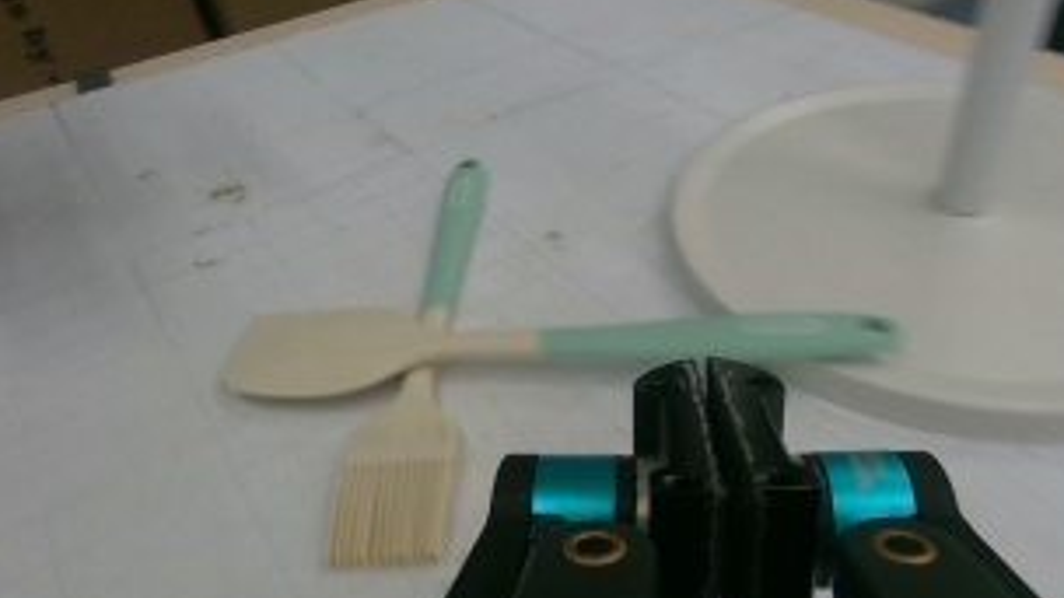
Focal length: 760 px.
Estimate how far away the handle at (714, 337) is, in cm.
22.6
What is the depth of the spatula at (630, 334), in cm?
24.0
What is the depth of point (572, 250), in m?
0.286
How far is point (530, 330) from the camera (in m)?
0.242
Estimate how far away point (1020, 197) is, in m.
0.273
